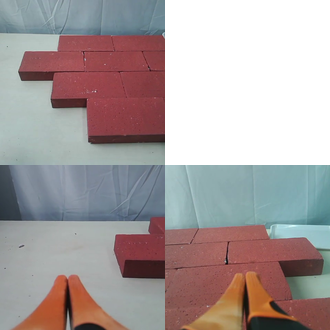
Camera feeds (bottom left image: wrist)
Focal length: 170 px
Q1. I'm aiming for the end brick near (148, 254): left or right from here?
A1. Right.

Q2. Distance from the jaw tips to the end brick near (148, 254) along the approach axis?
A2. Something like 25.1 centimetres.

